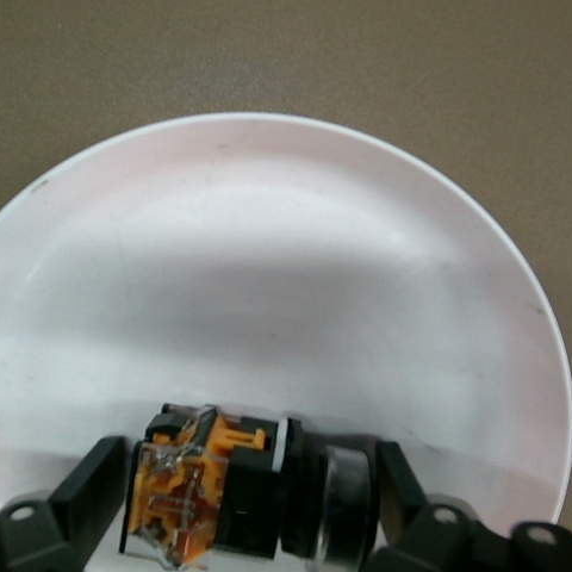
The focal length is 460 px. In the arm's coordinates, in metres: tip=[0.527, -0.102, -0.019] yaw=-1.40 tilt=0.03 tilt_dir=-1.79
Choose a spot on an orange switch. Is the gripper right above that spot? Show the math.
Orange switch: at (223, 496)
Where the gripper would land: (253, 455)
Gap right in the image ≈ -0.006 m
Gap up in the image ≈ 0.012 m (measured in the arm's xy plane; from this camera angle, the point appears below the landing spot)
Image right, in the arm's axes = (cos(yaw), sin(yaw)) = (cos(-1.40), sin(-1.40)) = (0.170, -0.985)
Image up, in the arm's axes = (-sin(yaw), cos(yaw)) = (0.985, 0.170)
Move = gap right × image right + gap up × image up = -0.006 × (0.170, -0.985) + 0.012 × (0.985, 0.170) = (0.011, 0.008) m
Goal = tip + move = (0.527, -0.102) + (0.011, 0.008) = (0.538, -0.094) m
Length of the move = √(0.011² + 0.008²) = 0.014 m
Lined up (within 0.02 m)? 0.014 < 0.02, so yes
